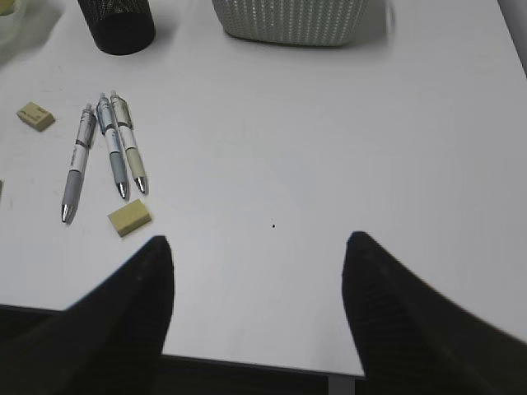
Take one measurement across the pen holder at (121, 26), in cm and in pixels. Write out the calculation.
Physical size ≈ 7.1 cm
Edges: (89, 27), (154, 27)
Size in the image = 154 - 89 = 65 px
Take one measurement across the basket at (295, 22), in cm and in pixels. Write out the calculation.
Physical size ≈ 15.7 cm
Edges: (221, 23), (358, 23)
Size in the image = 358 - 221 = 137 px
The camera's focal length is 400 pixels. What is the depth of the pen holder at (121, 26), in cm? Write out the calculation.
Depth = focal length × physical size / size in the image = 400 × 7.1 / 65 = 43.7 cm
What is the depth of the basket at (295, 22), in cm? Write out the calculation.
Depth = focal length × physical size / size in the image = 400 × 15.7 / 137 = 45.8 cm
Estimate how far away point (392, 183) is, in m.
0.372
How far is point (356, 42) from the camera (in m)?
0.485
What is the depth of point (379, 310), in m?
0.094
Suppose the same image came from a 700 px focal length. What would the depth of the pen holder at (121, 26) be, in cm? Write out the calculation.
Depth = focal length × physical size / size in the image = 700 × 7.1 / 65 = 76.5 cm
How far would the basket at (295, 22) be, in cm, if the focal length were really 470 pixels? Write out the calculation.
Depth = focal length × physical size / size in the image = 470 × 15.7 / 137 = 53.9 cm
